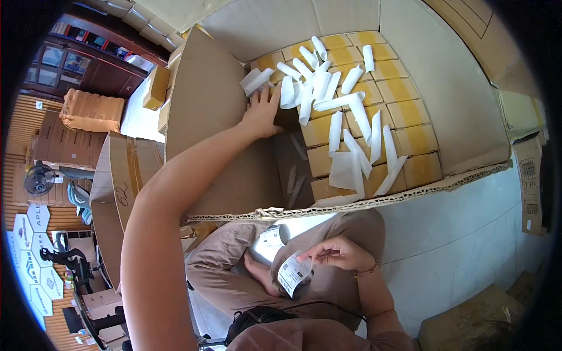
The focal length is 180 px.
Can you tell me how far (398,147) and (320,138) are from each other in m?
0.17

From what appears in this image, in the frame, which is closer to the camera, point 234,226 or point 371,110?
point 371,110

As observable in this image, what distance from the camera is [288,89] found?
374mm

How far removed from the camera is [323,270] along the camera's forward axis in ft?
1.41

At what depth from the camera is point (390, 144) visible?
29.2cm

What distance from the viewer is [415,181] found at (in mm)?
292

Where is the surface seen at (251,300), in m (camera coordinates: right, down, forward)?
(-0.088, 0.373, 0.491)

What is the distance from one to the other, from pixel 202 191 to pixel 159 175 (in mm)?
64

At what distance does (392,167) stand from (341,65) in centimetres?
27.9

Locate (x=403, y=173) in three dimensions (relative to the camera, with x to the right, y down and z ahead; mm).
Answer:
(256, -24, 305)

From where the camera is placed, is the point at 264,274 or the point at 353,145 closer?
the point at 353,145

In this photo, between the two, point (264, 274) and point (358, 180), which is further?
point (264, 274)

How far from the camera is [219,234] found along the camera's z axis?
57.3 cm

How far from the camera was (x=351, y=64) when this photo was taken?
35.0cm

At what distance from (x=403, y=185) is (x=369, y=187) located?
0.259ft

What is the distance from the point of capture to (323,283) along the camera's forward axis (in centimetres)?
42.1

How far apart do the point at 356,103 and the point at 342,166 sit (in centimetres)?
13.9

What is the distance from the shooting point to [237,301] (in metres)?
0.49

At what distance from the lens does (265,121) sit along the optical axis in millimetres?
343

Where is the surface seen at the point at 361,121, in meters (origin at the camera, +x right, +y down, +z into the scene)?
(0.167, -0.129, 0.322)

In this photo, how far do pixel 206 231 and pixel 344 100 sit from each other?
55.6 centimetres
